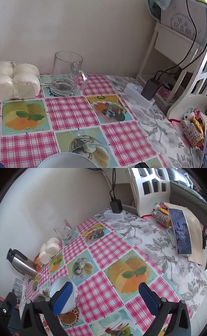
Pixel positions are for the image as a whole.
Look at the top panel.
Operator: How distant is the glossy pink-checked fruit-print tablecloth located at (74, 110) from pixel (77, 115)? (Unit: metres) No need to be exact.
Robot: Just about 0.02 m.
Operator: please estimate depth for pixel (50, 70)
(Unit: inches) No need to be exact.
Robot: It's roughly 22 in from the lens.
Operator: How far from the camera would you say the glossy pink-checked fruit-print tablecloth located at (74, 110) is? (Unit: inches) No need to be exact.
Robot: It's 16 in away.
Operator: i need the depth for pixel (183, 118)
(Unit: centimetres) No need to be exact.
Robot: That's 58 cm.
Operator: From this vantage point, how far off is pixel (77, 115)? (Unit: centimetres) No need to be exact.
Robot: 39 cm, roughly.
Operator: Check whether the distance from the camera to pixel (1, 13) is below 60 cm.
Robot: yes
